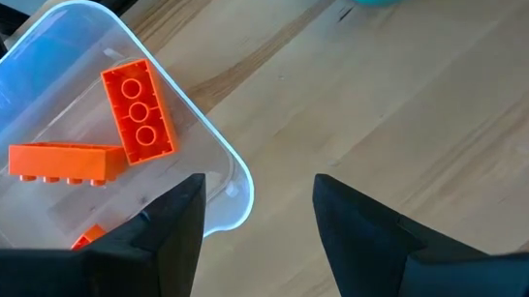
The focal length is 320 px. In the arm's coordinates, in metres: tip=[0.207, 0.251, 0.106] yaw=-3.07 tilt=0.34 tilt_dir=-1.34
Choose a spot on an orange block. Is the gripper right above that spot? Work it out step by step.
Orange block: at (50, 161)
Going straight down, the gripper lands at: (260, 159)
Gap right in the image ≈ -0.132 m
Gap up in the image ≈ 0.001 m
Image right, in the arm's axes = (cos(yaw), sin(yaw)) = (cos(-3.07), sin(-3.07)) = (-0.997, -0.072)
Image up, in the arm's axes = (-sin(yaw), cos(yaw)) = (0.072, -0.997)
Move = gap right × image right + gap up × image up = -0.132 × (-0.997, -0.072) + 0.001 × (0.072, -0.997) = (0.132, 0.009) m
Goal = tip + move = (0.207, 0.251) + (0.132, 0.009) = (0.339, 0.260) m
Distance to move = √(0.132² + 0.009²) = 0.132 m
Lined up (within 0.02 m)? 0.132 ≥ 0.02, so no
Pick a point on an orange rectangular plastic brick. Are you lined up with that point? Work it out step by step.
Orange rectangular plastic brick: at (144, 126)
Going straight down, the gripper lands at: (260, 159)
Gap right in the image ≈ -0.075 m
Gap up in the image ≈ 0.023 m
Image right, in the arm's axes = (cos(yaw), sin(yaw)) = (cos(-3.07), sin(-3.07)) = (-0.997, -0.072)
Image up, in the arm's axes = (-sin(yaw), cos(yaw)) = (0.072, -0.997)
Move = gap right × image right + gap up × image up = -0.075 × (-0.997, -0.072) + 0.023 × (0.072, -0.997) = (0.076, -0.018) m
Goal = tip + move = (0.207, 0.251) + (0.076, -0.018) = (0.283, 0.233) m
Distance to move = √(0.076² + (-0.018)²) = 0.078 m
Lined up (within 0.02 m)? 0.078 ≥ 0.02, so no
